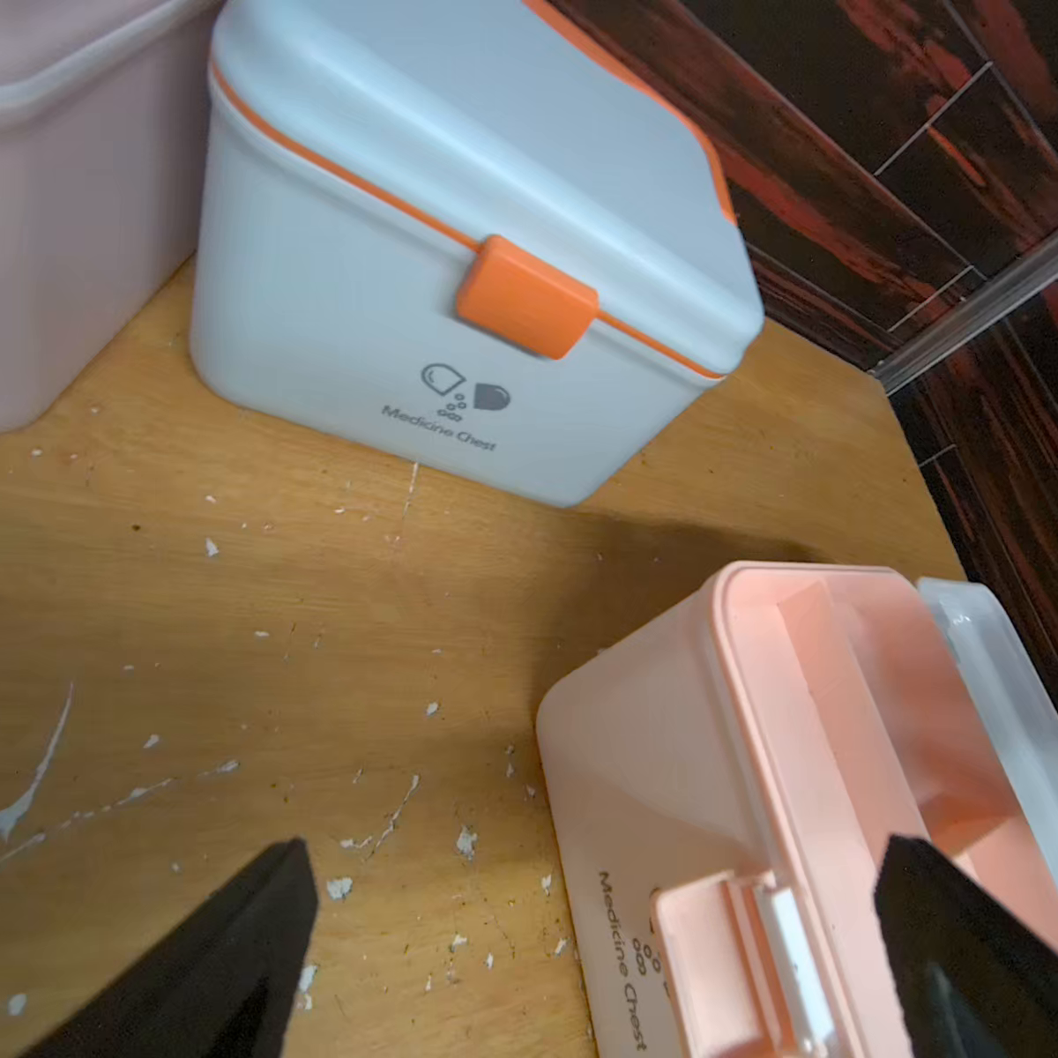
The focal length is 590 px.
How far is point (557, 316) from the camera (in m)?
0.22
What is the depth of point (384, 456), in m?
0.30
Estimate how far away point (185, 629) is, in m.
0.22
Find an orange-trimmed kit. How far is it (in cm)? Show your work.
Position in the image: (450, 274)
Opposite edges: (200, 229), (750, 267)
Size in pixels = √((750 − 200)² + (267 − 229)²) = 551 px
Actual size ≈ 21.3 cm
Distance = focal length × actual size / size in pixels = 590 × 21.3 / 551 = 22.8 cm
